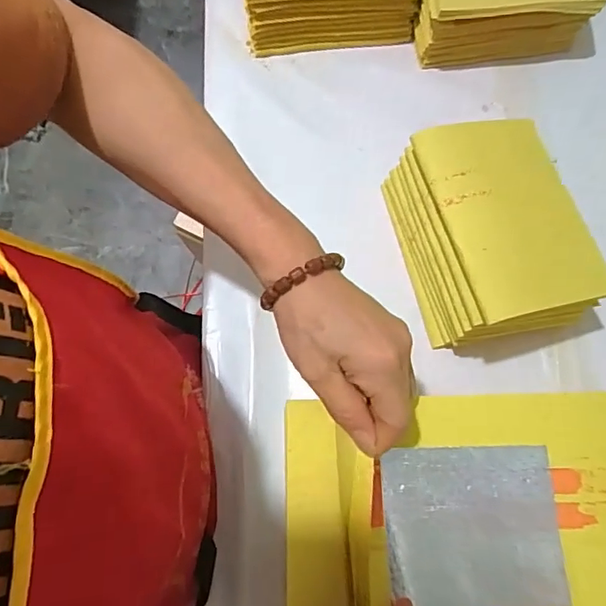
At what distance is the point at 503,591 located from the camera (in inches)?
11.91

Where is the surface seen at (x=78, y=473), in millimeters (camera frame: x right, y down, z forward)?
(-84, 64, 193)

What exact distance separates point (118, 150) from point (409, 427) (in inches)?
9.55

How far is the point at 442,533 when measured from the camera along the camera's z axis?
1.029 ft

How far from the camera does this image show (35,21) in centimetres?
25.2

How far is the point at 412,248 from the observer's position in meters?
0.449

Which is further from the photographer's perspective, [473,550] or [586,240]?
[586,240]

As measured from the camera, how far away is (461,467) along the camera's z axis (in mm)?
324

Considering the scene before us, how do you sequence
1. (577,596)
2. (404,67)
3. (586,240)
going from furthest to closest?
(404,67) > (586,240) > (577,596)

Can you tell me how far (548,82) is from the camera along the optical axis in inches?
25.44

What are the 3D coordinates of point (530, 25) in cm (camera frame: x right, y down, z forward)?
(21.8, -26.6, 48.4)

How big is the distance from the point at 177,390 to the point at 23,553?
0.153 m

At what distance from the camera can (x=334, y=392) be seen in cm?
27.6

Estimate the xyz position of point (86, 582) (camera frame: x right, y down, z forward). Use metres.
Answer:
(-0.081, 0.105, 0.195)

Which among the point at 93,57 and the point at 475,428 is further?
the point at 475,428

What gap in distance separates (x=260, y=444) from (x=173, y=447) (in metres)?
0.160

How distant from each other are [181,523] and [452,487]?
6.45 inches

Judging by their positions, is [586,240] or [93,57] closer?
[93,57]

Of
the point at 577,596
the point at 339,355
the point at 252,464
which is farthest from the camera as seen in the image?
the point at 252,464

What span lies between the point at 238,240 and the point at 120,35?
136 mm

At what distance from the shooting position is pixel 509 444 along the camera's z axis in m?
0.327

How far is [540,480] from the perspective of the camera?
0.321m

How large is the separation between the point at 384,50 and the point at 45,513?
1.717ft
